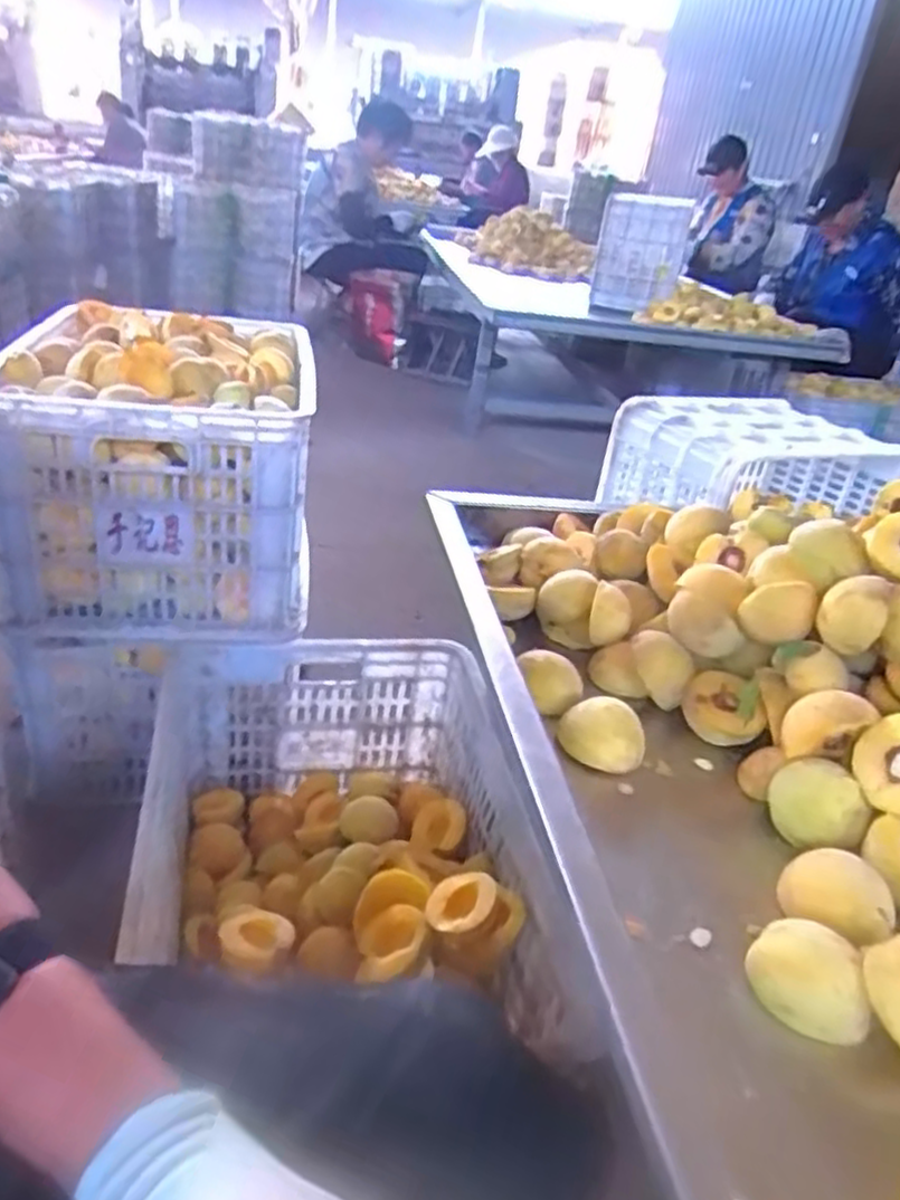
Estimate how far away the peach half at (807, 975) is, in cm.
45.5
